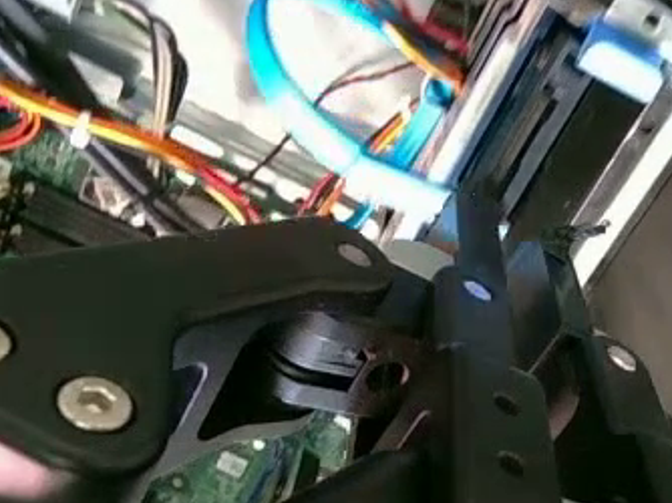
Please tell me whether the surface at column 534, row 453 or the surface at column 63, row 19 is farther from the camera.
The surface at column 63, row 19.
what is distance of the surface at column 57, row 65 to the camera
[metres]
Depth: 0.239 metres.
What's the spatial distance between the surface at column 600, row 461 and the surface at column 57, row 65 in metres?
Close to 0.196 metres.
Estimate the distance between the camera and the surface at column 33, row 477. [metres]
Estimated at 0.068 metres.
